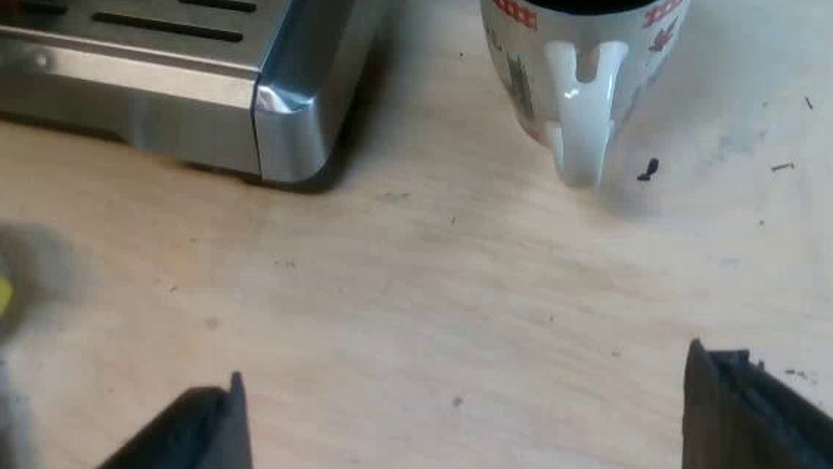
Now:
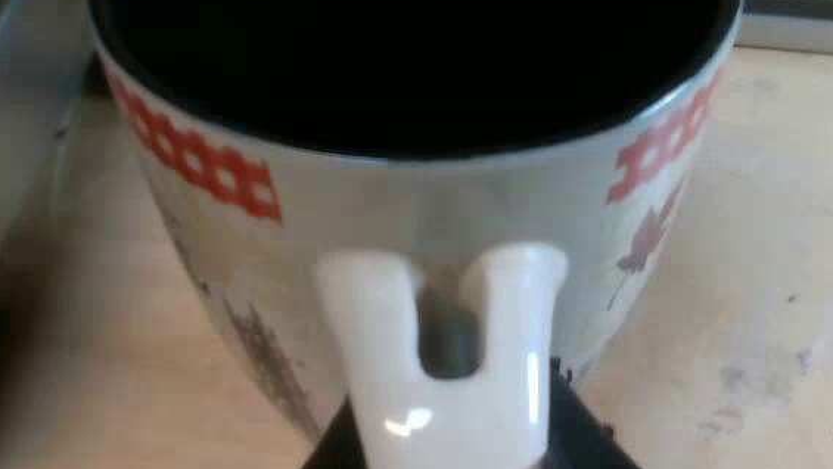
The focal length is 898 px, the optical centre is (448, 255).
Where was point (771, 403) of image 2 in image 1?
[741, 154]
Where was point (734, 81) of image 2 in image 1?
out of view
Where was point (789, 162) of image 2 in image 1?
[782, 31]
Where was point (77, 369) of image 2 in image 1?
[396, 117]
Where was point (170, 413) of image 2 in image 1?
[442, 140]
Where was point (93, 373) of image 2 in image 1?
[404, 120]
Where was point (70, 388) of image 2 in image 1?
[394, 126]
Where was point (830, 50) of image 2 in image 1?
out of view
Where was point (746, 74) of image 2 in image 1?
out of view
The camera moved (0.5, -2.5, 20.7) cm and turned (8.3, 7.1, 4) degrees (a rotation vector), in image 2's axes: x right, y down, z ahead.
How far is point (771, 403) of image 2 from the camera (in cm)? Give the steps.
In image 1: (741, 154)
Lens distortion: small
Without the rotation = (741, 154) rotated by (-8.3, -7.1, -4) degrees = (617, 270)
Parallax in x = 617 − 771 = -154 px
Pixels from centre = 617 − 448 = 169 px
Depth = (focal length × move right − pixels from centre × move ahead) ÷ parallax = (898 × 0.5 − 169 × 20.7) ÷ (-154) = (449 − 3498.3) ÷ (-154) = -3049.3 ÷ (-154) = 19.8 cm
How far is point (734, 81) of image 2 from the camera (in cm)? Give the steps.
In image 1: out of view, so can't triangulate
Estimated depth ≈ 25.6 cm
